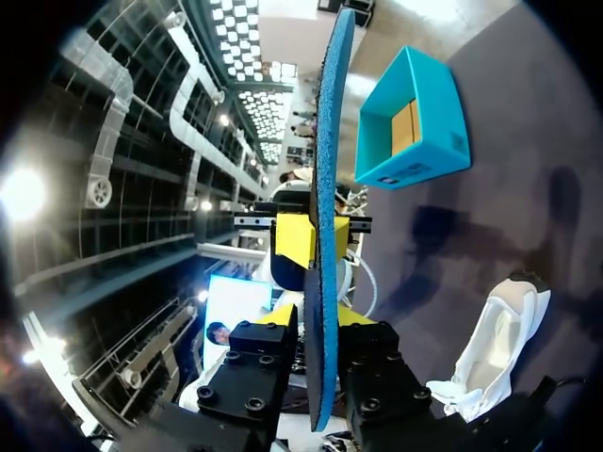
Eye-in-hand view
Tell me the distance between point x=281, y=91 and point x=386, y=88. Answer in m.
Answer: 7.19 m
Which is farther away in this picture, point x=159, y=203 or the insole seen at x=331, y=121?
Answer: point x=159, y=203
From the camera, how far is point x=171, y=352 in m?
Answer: 4.29 m
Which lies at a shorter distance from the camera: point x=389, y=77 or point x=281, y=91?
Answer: point x=389, y=77
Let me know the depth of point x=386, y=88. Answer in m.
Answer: 0.46 m
